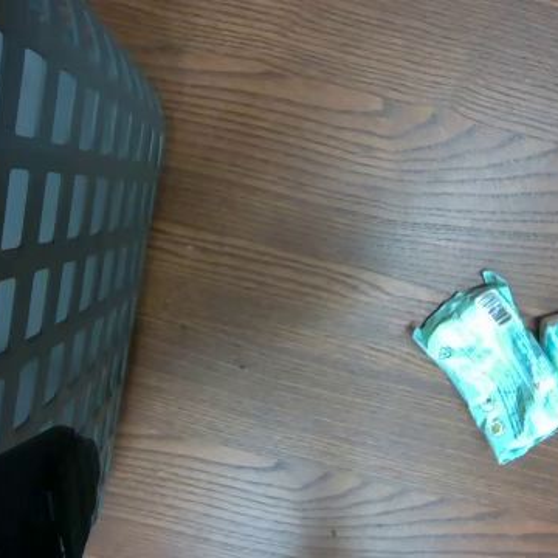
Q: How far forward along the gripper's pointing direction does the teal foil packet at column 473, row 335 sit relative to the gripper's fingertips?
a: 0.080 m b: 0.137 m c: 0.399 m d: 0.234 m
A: d: 0.234 m
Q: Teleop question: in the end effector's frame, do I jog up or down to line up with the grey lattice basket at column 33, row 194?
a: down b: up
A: b: up
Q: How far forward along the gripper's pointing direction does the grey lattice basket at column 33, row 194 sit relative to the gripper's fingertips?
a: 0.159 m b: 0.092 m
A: b: 0.092 m
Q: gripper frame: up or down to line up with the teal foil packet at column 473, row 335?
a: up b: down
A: b: down
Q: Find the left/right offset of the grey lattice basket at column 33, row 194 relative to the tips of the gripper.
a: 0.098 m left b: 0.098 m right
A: a: 0.098 m left
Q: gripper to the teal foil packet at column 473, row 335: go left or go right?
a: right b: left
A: a: right
